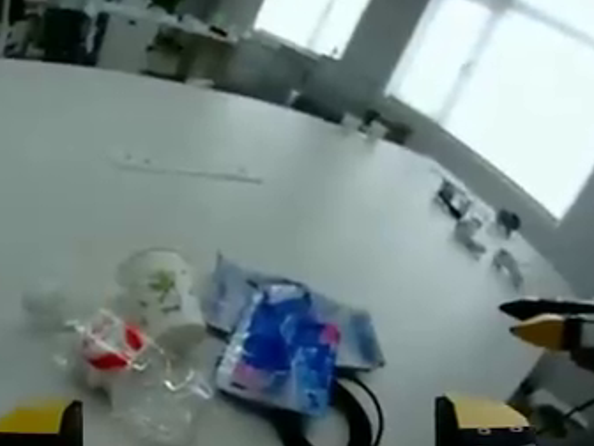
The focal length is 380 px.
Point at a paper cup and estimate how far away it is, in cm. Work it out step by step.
Pixel: (158, 278)
Edges: (132, 312), (194, 291)
Size in pixels = sqrt((194 - 132)^2 + (312 - 291)^2) = 65 px
Actual size: about 5.8 cm
Distance from the camera = focal length * actual size / size in pixels = 380 * 5.8 / 65 = 33.9 cm
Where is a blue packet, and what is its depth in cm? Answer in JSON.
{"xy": [278, 358], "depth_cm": 33.1}
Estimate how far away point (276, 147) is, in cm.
92.9
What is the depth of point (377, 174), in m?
1.138
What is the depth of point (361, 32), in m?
2.950
